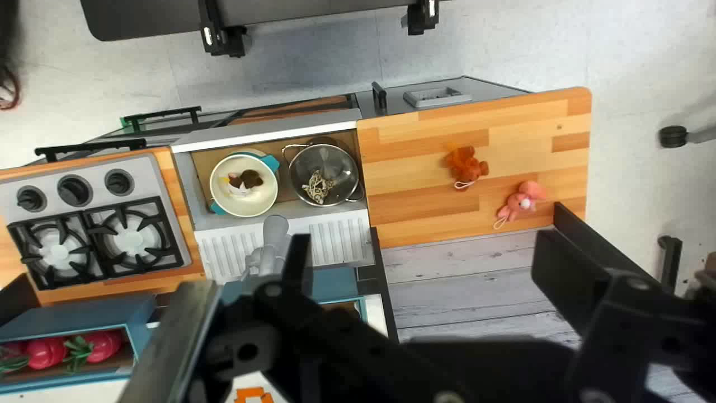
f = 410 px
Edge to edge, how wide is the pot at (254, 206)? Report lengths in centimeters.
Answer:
12.2
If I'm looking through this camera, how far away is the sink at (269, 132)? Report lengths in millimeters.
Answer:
722
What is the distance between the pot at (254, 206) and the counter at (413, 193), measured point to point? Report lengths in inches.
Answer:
11.9
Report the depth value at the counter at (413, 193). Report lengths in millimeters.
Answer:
722
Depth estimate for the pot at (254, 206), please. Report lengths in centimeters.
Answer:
78.5
